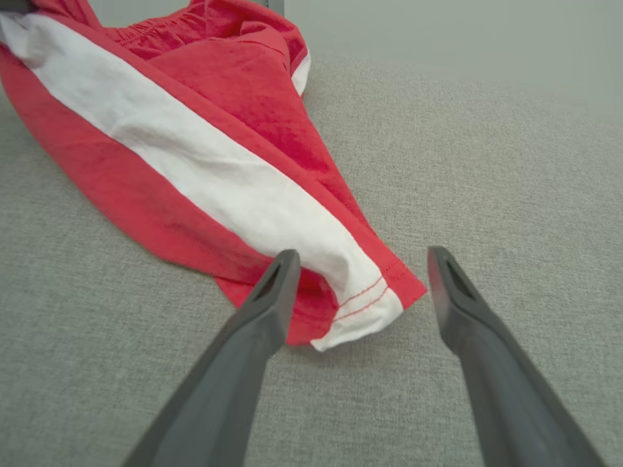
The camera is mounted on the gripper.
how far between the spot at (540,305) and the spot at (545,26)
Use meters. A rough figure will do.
0.68 meters
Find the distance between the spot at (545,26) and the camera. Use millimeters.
561 millimeters
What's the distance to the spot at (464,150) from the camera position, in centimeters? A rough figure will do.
25 centimeters
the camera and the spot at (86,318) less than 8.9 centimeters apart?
No
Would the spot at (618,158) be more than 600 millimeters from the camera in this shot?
No
